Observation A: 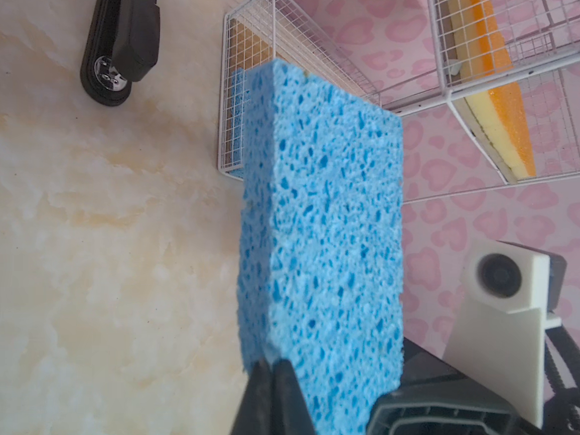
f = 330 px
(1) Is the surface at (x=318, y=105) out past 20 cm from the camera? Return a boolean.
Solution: false
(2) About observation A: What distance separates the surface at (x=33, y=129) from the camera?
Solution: 23.3 cm
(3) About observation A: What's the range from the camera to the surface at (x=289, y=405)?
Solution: 7.8 cm
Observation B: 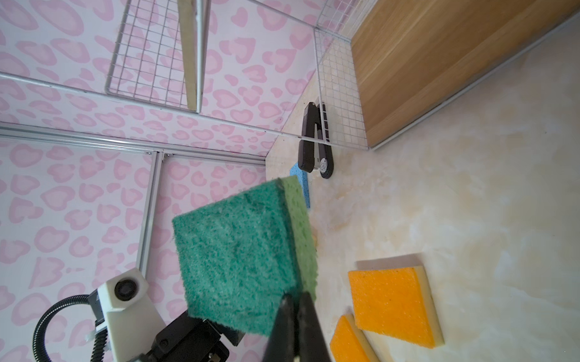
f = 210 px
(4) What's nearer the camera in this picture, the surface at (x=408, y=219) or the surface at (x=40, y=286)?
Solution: the surface at (x=408, y=219)
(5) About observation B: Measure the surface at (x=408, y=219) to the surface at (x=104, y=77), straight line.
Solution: 73.3 cm
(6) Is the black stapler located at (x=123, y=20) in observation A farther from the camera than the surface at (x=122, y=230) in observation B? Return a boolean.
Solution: false
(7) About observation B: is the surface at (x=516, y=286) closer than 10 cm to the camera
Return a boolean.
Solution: false
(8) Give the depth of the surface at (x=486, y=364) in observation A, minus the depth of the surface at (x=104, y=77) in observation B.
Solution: -35.4 cm
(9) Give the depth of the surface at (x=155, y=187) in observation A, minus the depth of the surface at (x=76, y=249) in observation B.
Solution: -33.4 cm
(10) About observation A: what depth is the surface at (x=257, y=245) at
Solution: 10.0 cm
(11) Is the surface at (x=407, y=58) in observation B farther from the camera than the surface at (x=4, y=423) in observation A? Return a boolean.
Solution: true
